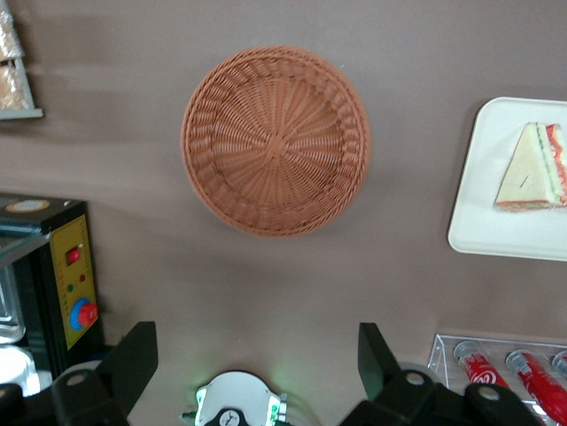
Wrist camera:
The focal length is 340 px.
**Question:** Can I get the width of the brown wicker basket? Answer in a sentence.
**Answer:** From the image, the width of the brown wicker basket is estimated at 288 millimetres.

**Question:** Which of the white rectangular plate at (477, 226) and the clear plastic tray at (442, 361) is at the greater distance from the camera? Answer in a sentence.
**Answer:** As for the white rectangular plate at (477, 226) and the clear plastic tray at (442, 361), the farther away is the clear plastic tray.

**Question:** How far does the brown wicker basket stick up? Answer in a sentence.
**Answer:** As it sits, the brown wicker basket is 61 millimetres tall.

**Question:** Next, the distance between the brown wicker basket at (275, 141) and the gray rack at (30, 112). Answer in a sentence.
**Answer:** The brown wicker basket at (275, 141) and the gray rack at (30, 112) are 403 millimetres apart.

